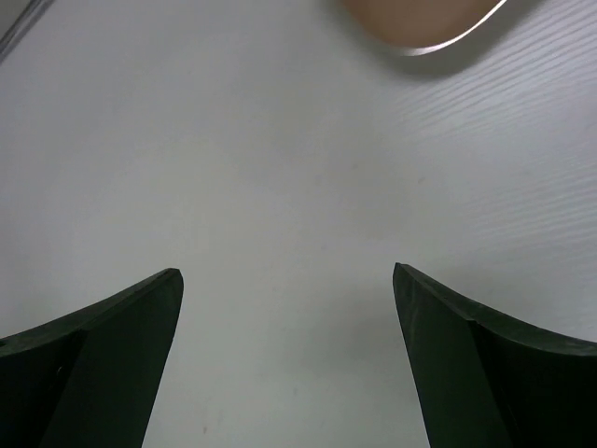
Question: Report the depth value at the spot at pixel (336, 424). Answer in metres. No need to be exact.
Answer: ~0.30 m

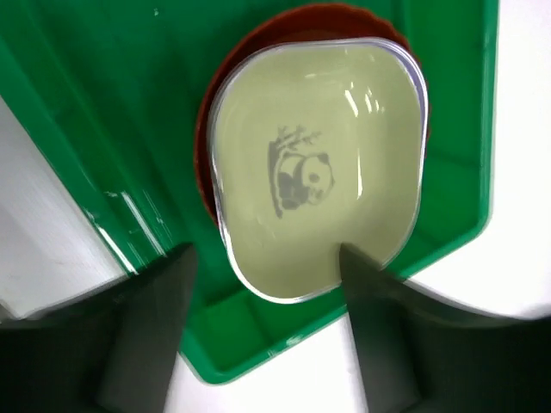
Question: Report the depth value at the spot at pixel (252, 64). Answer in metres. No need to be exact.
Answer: ~0.16 m

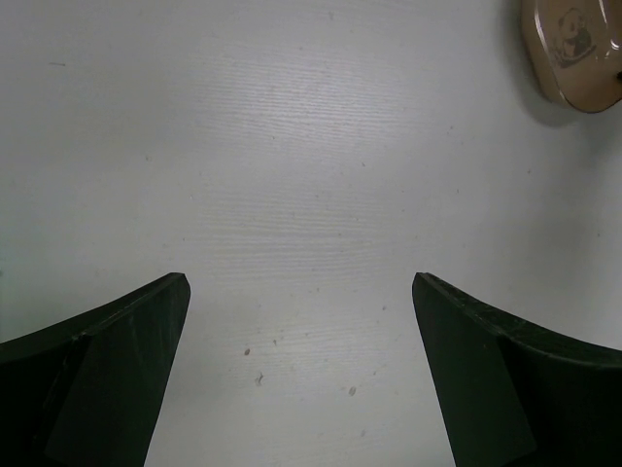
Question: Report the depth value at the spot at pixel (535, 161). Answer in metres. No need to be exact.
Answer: ~0.38 m

